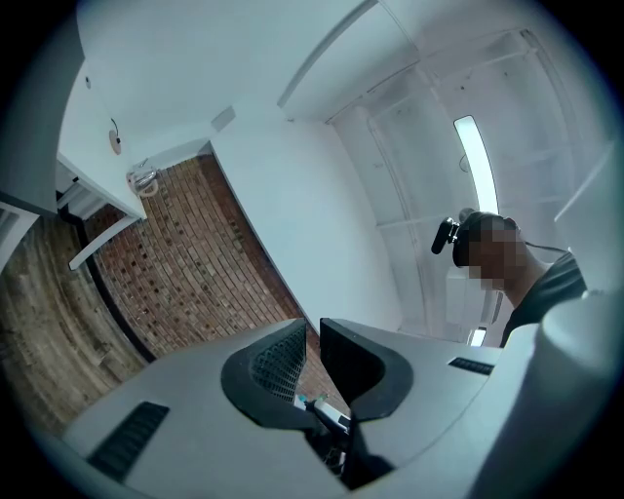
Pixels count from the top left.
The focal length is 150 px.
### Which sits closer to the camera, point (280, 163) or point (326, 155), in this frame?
point (280, 163)

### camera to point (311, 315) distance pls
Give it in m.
1.37

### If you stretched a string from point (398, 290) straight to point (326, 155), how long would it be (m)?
2.49

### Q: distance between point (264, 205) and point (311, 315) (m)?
1.12

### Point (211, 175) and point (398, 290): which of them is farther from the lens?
point (398, 290)

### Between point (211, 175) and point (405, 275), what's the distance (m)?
2.85

